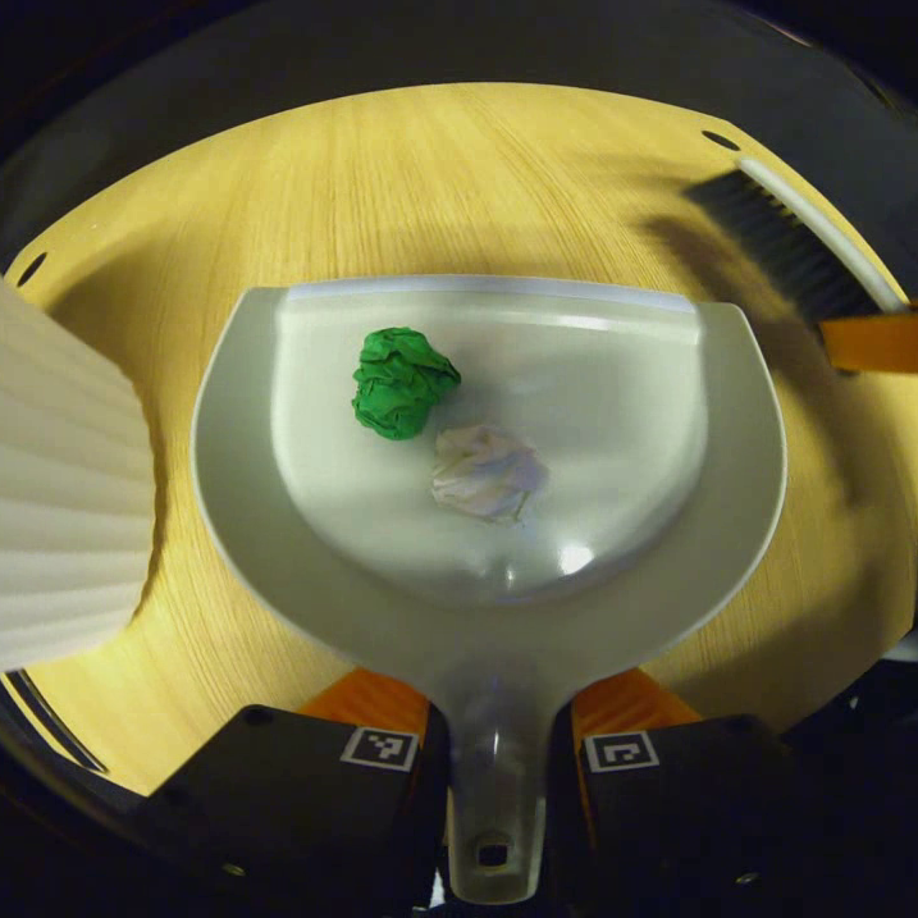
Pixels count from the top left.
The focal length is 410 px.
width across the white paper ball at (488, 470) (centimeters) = 4
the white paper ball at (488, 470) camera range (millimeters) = 131
